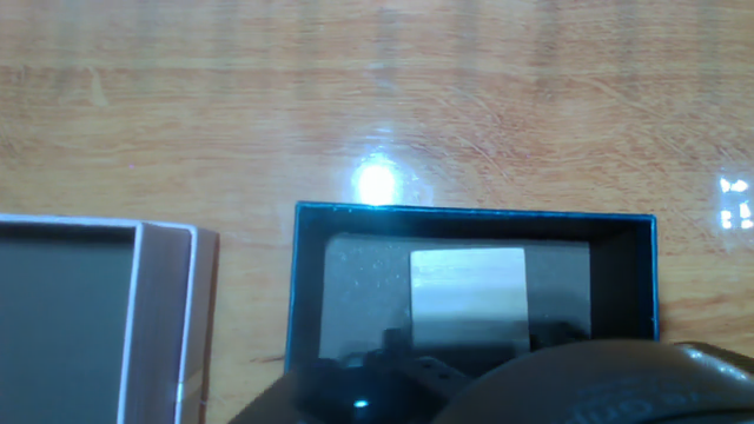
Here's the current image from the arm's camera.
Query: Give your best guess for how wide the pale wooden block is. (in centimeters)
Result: 4.9cm.
